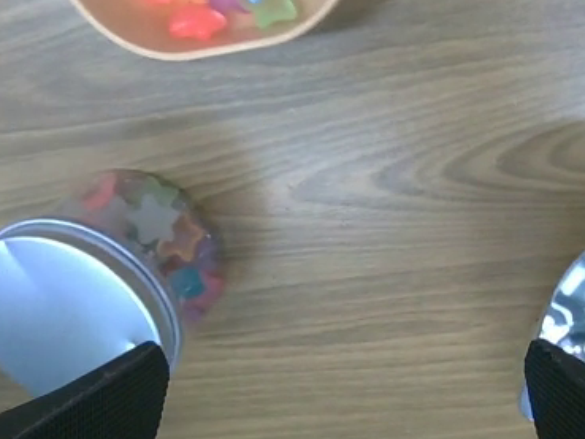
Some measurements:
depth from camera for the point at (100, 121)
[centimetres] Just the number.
28.2
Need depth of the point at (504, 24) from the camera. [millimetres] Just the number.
222
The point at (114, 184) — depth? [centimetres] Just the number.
27.9
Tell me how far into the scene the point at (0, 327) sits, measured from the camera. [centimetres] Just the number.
25.3
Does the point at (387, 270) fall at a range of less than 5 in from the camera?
no
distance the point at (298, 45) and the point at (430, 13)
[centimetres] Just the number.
5.1
